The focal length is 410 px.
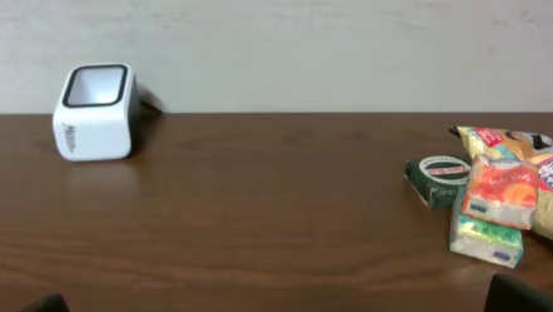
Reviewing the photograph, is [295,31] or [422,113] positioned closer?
[295,31]

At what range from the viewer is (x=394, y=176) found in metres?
0.46

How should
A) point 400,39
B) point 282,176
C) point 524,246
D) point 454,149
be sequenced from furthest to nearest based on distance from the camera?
point 400,39
point 454,149
point 282,176
point 524,246

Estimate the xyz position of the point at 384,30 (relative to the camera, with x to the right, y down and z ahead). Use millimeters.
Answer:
(144, -166, 549)

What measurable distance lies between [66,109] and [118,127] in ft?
0.21

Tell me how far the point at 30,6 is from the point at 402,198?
527 millimetres

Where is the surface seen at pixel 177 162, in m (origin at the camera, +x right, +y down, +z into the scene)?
(-0.121, 0.008, 0.491)

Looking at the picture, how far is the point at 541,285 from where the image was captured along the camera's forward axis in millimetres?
318

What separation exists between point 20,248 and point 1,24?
35.4 centimetres

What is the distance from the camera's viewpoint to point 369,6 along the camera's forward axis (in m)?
0.53

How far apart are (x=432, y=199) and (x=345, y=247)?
0.362 ft

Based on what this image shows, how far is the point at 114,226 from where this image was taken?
38.3 centimetres

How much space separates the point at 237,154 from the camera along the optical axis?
50.6 cm

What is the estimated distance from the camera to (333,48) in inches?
22.00

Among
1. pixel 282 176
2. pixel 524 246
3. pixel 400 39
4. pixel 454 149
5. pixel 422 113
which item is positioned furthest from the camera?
pixel 422 113

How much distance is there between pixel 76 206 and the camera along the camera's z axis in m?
0.41

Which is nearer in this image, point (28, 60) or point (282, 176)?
point (282, 176)

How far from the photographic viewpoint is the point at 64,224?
0.38 m

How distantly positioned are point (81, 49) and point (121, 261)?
0.35 m

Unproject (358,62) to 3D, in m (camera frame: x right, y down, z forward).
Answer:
(0.113, -0.129, 0.570)

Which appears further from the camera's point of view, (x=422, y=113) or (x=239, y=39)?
(x=422, y=113)

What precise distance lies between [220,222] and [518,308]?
1.077ft

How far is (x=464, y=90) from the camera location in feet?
1.94
